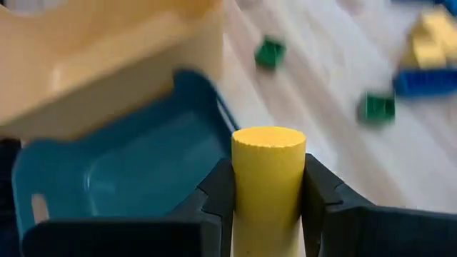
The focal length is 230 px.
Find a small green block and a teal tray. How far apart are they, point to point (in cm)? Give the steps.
Small green block: at (270, 51), depth ≈ 30.5 cm
Teal tray: at (124, 172), depth ≈ 28.0 cm
Offset in the image plane ≈ 23.9 cm
Depth offset = 30.5 − 28.0 = 2.5 cm
Straight-line distance = √(offset in the image plane² + depth offset²) = √(23.9² + 2.5²) = 24.0 cm
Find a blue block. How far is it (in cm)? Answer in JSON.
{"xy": [416, 82], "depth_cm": 26.7}
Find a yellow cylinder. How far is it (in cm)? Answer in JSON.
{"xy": [268, 147], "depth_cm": 7.8}
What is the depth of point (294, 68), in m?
0.313
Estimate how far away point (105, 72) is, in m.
0.193
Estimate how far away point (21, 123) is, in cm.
19.7
